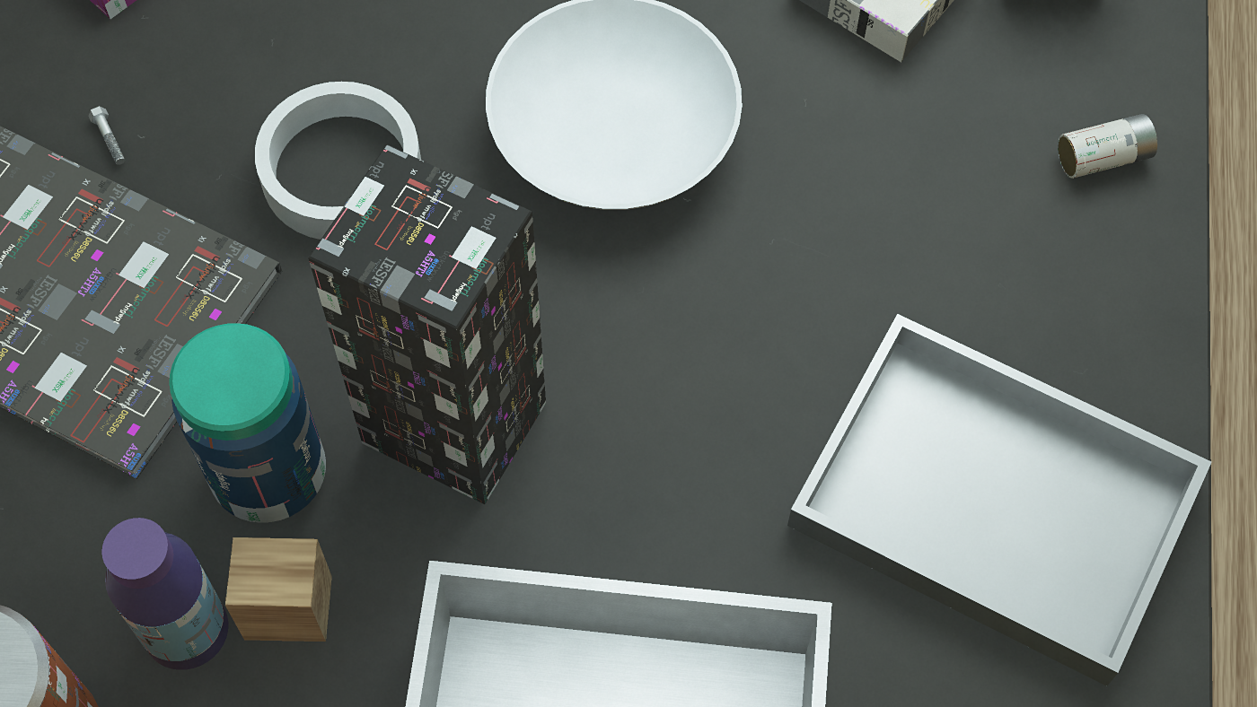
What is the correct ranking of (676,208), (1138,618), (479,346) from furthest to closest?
(676,208) > (1138,618) > (479,346)

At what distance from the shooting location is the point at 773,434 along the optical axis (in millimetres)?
1034

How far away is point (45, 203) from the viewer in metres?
1.081

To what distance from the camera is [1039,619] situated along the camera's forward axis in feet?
3.234

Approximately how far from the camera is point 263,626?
96.0cm

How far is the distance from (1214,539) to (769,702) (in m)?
1.187

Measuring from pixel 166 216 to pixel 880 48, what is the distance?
42.9cm

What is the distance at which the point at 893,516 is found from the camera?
101.0cm

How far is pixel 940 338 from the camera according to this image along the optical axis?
3.393 feet

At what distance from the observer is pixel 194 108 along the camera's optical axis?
112.4 cm

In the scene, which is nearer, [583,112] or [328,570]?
[328,570]

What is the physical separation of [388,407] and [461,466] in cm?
5.1

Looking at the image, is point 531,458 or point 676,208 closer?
point 531,458

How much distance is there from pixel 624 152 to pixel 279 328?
0.728 feet

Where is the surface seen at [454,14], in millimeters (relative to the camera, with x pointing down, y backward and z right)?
(-205, -1156, -105)

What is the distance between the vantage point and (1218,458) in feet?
6.758

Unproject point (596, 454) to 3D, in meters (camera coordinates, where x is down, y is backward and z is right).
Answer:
(0.054, -1.028, -0.017)
